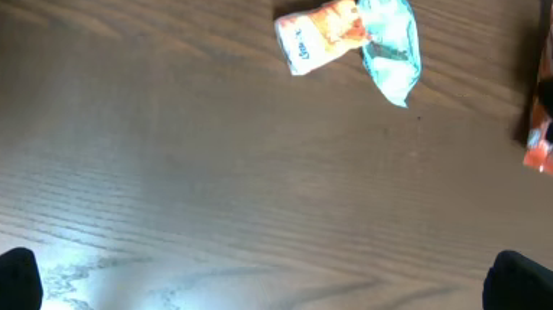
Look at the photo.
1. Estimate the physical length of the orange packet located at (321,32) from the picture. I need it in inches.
I make the orange packet located at (321,32) about 2.8 inches.
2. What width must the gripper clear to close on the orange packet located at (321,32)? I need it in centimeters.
Roughly 4.4 centimeters.
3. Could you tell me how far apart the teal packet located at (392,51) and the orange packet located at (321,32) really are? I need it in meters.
0.068 meters or so.
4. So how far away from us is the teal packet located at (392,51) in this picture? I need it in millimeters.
I'd estimate 413 millimeters.
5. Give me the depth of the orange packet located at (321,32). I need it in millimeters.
Depth: 398 millimeters.
